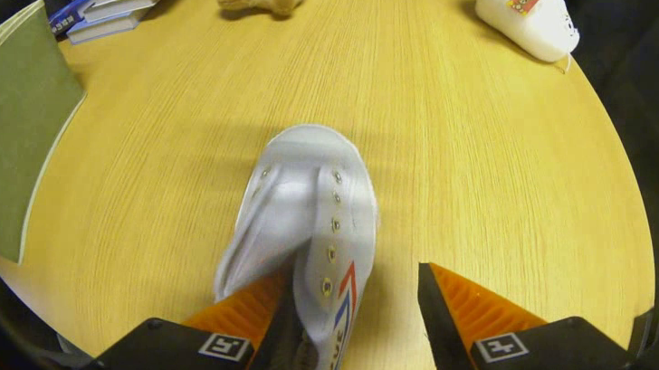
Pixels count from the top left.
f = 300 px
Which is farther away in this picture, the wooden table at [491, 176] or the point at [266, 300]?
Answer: The wooden table at [491, 176]
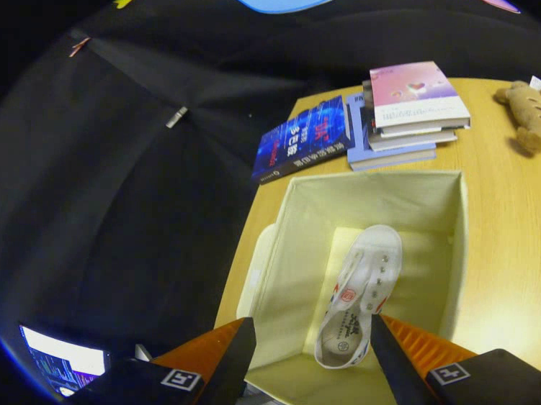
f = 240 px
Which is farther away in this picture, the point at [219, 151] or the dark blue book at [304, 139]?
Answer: The point at [219, 151]
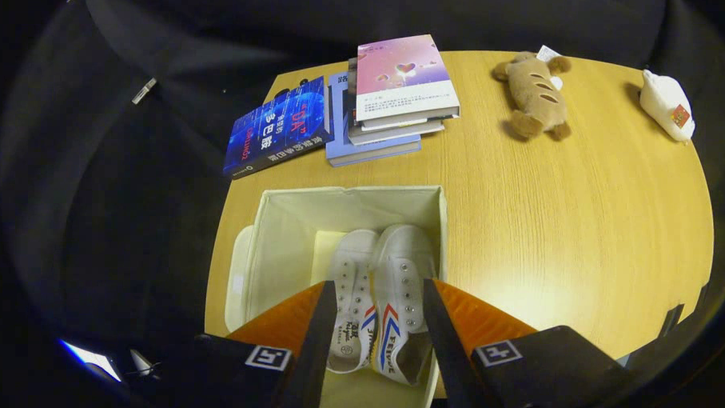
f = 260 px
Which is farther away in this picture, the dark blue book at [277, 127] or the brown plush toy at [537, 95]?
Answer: The dark blue book
